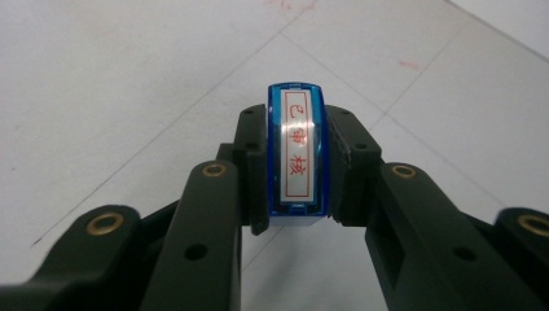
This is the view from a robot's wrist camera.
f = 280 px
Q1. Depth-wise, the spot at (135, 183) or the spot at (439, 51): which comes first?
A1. Should be the spot at (135, 183).

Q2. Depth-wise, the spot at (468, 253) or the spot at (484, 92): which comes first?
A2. Should be the spot at (468, 253).

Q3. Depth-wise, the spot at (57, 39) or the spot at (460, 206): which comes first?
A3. Should be the spot at (460, 206).

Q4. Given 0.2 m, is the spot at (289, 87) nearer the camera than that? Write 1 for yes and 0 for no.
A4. 1

